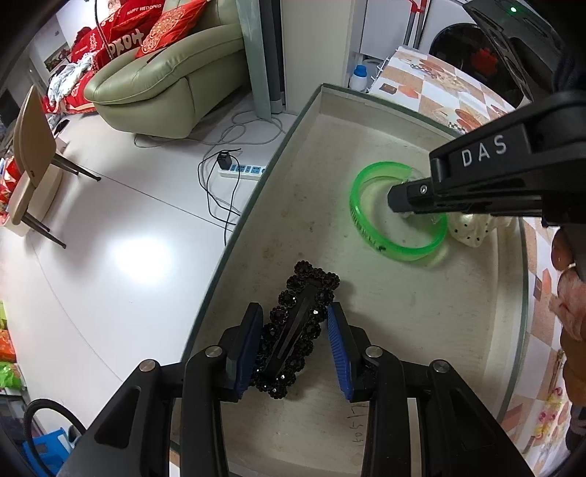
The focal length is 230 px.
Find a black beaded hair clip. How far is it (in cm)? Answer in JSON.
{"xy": [288, 338], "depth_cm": 11.3}
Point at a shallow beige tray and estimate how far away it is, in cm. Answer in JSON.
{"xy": [452, 305], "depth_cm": 12.9}
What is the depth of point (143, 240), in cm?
76.8
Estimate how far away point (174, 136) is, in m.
0.759
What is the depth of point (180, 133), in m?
0.739
